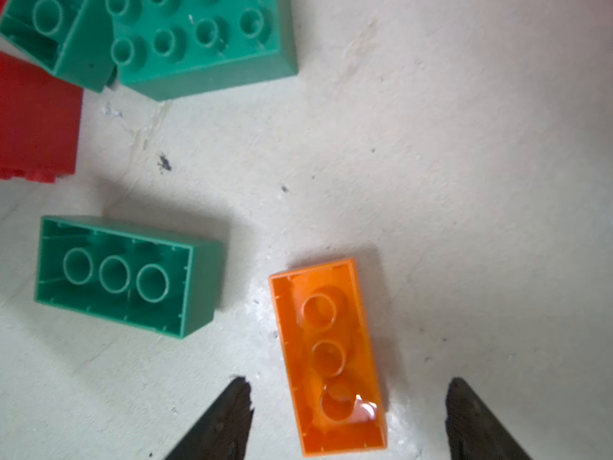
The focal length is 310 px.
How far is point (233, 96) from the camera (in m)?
0.13
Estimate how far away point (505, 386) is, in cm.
11.7
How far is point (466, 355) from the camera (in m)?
0.12
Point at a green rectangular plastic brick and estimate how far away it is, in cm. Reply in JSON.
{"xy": [128, 273], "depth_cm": 11.5}
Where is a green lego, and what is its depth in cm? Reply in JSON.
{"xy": [54, 19], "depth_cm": 12.3}
